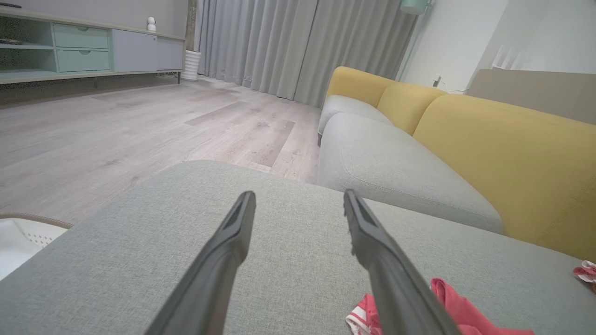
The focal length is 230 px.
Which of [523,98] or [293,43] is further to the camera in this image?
[293,43]

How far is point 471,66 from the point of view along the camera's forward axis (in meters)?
1.665

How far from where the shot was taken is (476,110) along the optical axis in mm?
1070

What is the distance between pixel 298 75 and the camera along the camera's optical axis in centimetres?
358.6

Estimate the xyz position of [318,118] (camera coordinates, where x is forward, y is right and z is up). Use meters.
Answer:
(2.971, 0.271, 0.774)

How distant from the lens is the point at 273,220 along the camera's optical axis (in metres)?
0.339

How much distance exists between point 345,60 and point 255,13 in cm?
148.6

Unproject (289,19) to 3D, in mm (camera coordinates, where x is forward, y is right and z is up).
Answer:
(3264, -117, 2319)

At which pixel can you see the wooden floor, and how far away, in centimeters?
[139,120], 147.8 centimeters

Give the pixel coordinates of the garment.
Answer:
(461,312)

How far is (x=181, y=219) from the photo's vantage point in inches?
12.00

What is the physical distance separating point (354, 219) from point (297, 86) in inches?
152.63

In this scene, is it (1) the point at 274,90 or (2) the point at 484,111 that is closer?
(2) the point at 484,111

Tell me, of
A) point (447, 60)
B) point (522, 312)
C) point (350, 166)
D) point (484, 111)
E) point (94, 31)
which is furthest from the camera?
point (447, 60)

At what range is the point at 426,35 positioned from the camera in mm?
2684

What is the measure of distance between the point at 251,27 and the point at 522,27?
316.2 cm

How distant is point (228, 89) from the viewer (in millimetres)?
3197

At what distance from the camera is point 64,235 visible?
0.259m

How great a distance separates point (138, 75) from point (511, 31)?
11.536ft
